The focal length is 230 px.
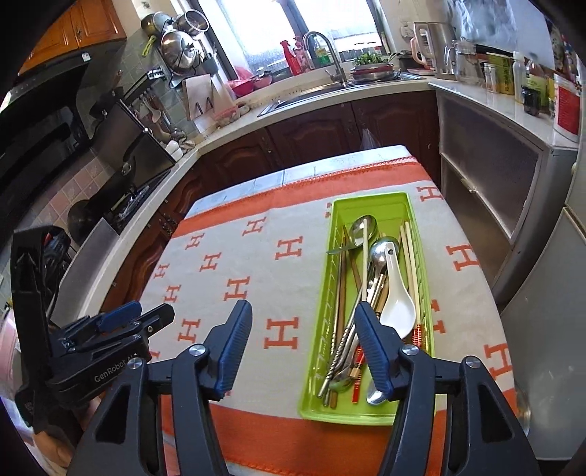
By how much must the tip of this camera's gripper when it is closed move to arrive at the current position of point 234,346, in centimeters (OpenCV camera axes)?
(-2.9, 0.2, -4.7)

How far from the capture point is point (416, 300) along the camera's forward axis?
225 mm

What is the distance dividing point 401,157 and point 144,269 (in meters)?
0.795

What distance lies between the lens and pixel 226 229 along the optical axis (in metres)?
0.486

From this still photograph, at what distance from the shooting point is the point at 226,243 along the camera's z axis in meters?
0.449

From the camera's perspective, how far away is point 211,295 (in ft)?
1.192

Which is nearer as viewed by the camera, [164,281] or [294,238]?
[294,238]

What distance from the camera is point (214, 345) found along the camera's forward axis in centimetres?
7.7

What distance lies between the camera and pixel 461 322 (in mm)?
200

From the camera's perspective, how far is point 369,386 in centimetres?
18.9

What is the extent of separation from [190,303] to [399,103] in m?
0.990

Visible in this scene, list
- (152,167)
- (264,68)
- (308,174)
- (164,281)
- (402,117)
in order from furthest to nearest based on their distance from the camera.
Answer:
(264,68)
(152,167)
(402,117)
(308,174)
(164,281)

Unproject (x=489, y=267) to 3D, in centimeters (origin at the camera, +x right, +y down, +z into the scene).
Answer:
(66.6, 5.8, 59.8)

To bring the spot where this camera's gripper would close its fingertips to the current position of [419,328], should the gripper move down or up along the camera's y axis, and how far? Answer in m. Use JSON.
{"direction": "down", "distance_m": 0.045}

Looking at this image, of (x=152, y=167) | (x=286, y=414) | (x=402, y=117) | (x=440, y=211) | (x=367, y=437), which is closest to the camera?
(x=367, y=437)

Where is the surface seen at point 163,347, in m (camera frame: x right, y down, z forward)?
(-0.247, 0.170, 0.317)

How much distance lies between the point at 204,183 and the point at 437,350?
1055mm

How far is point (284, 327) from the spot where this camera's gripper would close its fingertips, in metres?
0.165

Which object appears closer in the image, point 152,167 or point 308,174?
point 308,174

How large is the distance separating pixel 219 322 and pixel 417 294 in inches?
11.07

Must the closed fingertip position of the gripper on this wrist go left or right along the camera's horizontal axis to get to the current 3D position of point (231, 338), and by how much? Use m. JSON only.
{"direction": "left", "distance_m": 0.030}

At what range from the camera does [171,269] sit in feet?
1.522

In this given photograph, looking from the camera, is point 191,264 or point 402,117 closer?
point 191,264

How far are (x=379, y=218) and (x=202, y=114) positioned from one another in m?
1.178

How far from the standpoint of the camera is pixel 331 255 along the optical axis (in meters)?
0.287

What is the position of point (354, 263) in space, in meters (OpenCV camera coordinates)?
(0.070, 0.017, 0.301)

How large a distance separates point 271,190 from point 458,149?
0.711 metres
